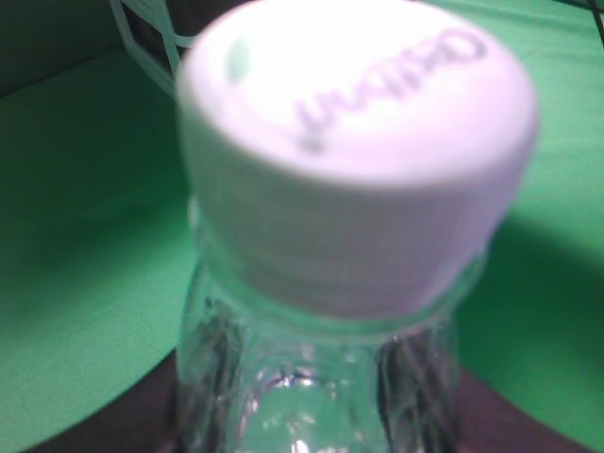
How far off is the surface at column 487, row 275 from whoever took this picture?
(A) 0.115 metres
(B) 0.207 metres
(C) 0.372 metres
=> C
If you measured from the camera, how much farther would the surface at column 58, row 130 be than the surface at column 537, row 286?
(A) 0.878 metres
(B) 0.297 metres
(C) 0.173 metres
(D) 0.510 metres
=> C
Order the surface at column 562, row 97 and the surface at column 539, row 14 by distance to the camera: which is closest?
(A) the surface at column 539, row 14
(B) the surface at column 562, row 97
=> B
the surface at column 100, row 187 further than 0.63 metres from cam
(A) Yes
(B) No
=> B
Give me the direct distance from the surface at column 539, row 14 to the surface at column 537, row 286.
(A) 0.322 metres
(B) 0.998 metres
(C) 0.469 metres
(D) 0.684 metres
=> C
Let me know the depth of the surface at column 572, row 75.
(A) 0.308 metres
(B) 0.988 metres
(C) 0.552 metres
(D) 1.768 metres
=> C
